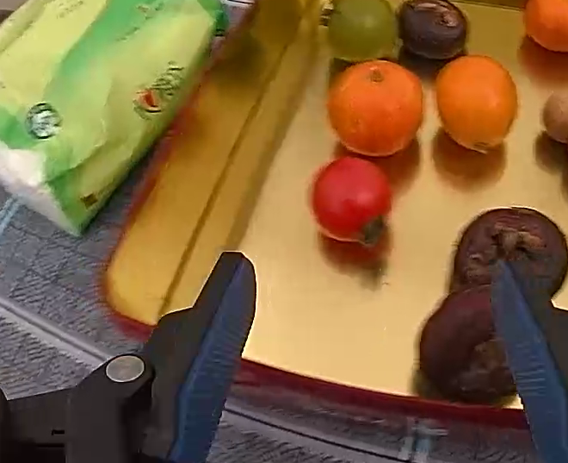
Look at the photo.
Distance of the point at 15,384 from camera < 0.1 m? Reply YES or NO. NO
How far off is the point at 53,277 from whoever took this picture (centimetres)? ~21.8 cm
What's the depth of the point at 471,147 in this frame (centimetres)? ~20.9 cm
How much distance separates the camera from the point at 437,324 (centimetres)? ~15.1 cm
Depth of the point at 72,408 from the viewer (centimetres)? ~7.5 cm
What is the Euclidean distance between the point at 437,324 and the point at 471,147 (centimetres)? ~9.1 cm
